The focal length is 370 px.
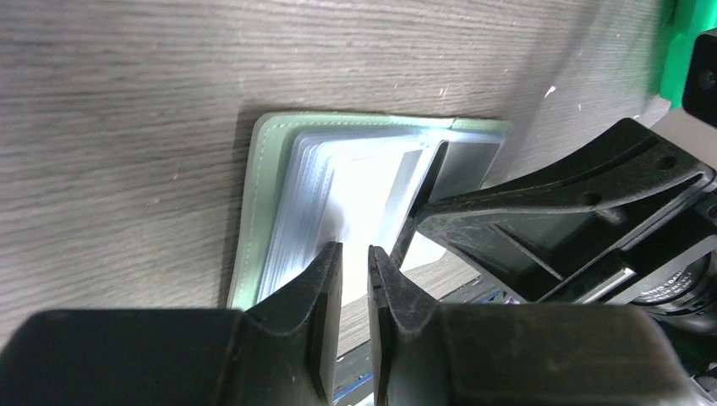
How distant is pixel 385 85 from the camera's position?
136 millimetres

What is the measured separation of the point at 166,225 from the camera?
0.113 meters

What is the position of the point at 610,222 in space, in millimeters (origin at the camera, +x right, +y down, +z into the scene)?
(119, 8, 171)

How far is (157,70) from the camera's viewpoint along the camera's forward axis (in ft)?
0.285

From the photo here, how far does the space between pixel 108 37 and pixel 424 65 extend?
105mm

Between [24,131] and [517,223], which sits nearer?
[24,131]

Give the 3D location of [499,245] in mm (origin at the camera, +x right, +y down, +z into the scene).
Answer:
(74, 21, 190)

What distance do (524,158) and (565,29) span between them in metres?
0.091

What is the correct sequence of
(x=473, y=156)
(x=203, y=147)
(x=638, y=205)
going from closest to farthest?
(x=203, y=147) → (x=638, y=205) → (x=473, y=156)

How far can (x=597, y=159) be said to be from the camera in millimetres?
178

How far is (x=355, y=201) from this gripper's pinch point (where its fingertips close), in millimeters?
20

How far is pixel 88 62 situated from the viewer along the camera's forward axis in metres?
0.078

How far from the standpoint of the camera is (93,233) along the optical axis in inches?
3.94

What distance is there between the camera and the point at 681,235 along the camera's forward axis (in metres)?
0.160

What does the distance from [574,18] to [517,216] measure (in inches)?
4.43

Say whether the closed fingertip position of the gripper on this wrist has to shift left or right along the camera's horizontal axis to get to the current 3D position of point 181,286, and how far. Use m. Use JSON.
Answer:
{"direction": "left", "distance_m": 0.061}

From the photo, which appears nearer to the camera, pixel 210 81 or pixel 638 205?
pixel 210 81

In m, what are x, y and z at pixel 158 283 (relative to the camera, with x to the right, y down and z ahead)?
(-0.068, 0.027, 0.124)

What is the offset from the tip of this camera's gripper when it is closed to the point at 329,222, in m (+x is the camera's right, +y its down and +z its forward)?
(-0.009, -0.011, 0.001)

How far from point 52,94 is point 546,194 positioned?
186 mm

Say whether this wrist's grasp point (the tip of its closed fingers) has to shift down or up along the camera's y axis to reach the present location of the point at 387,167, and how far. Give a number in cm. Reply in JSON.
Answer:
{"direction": "up", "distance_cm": 3.4}

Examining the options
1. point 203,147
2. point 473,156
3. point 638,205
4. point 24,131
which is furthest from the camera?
point 473,156

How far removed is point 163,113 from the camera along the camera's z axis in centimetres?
9.4

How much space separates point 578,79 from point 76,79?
269mm

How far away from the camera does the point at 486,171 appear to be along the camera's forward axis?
0.220 meters

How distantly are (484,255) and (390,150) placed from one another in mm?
87

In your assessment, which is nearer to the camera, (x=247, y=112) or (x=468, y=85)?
(x=247, y=112)
